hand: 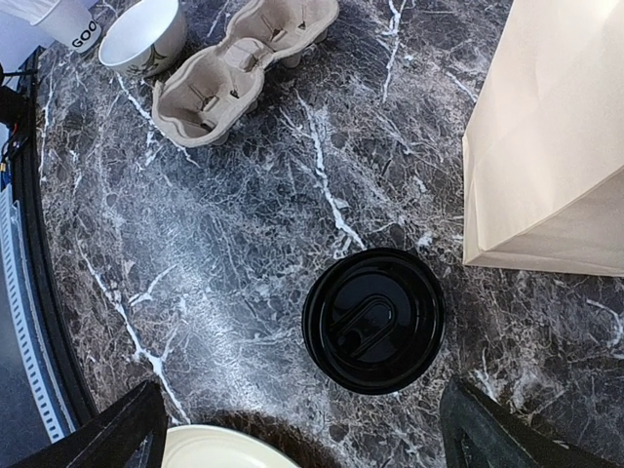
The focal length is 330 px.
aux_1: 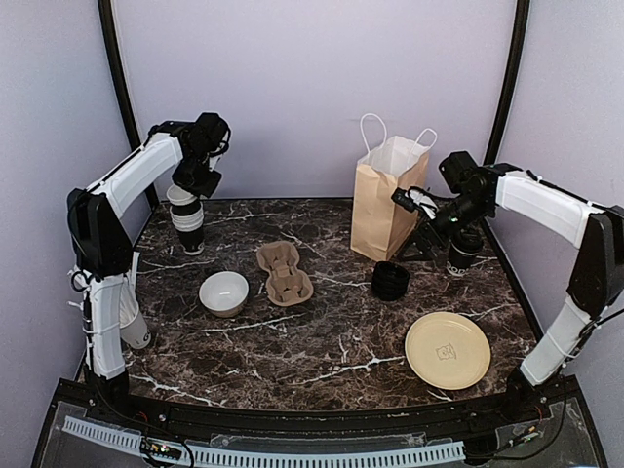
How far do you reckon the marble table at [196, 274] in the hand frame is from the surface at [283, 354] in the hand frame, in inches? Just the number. 4.2
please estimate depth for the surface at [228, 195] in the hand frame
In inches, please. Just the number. 11.8
